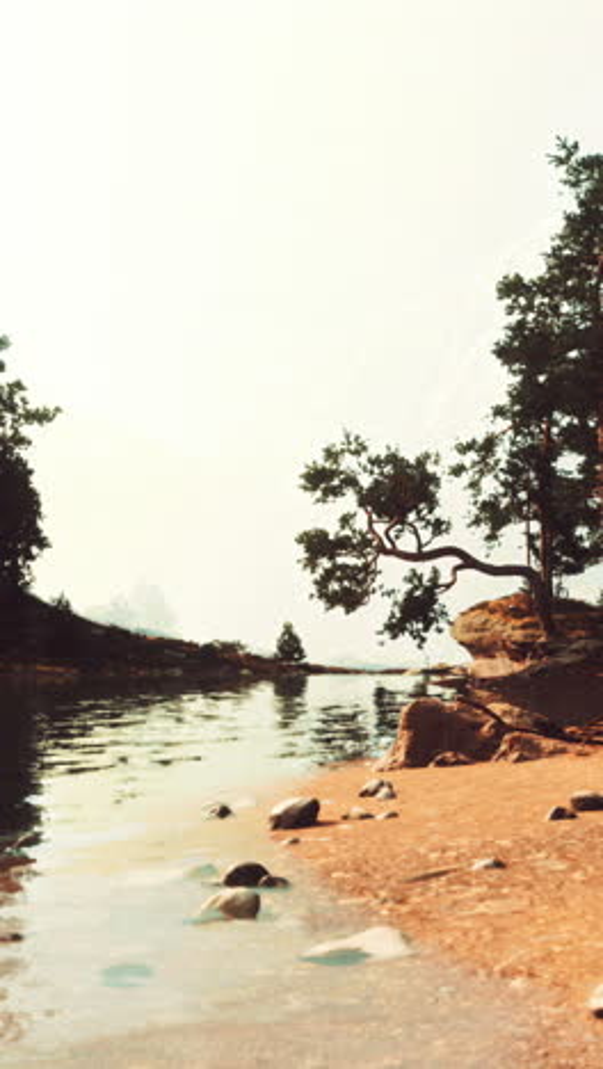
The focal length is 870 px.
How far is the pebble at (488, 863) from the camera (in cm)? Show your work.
Edge pixels: (471, 866), (506, 864)
True size ≈ 23.3 cm
Size in the image = √((506 - 471)² + (866 - 864)²) = 35 px
Distance from the camera = focal length × true size / size in the image = 870 × 23.3 / 35 = 579.2 cm
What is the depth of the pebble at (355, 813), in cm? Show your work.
Edge pixels: (340, 816), (374, 815)
True size ≈ 33.7 cm
Size in the image = √((374 - 340)² + (816 - 815)²) = 34 px
Distance from the camera = focal length × true size / size in the image = 870 × 33.7 / 34 = 862.3 cm
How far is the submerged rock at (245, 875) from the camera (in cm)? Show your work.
Edge pixels: (224, 875), (269, 875)
True size ≈ 31.8 cm
Size in the image = 269 - 224 = 45 px
Distance from the camera = focal length × true size / size in the image = 870 × 31.8 / 45 = 614.8 cm
